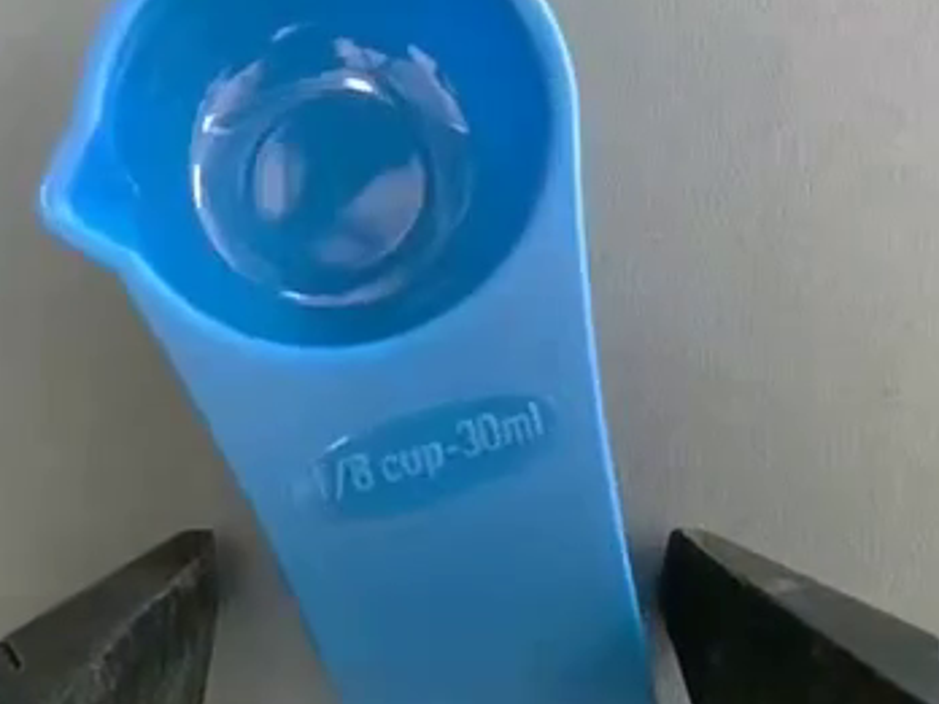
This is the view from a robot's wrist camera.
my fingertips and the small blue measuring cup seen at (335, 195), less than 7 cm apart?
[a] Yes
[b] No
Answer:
[a] Yes
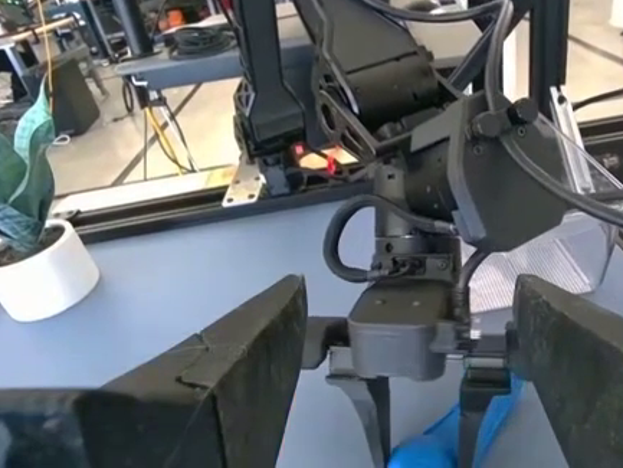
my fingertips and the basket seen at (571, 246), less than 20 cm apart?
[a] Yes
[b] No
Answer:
[b] No
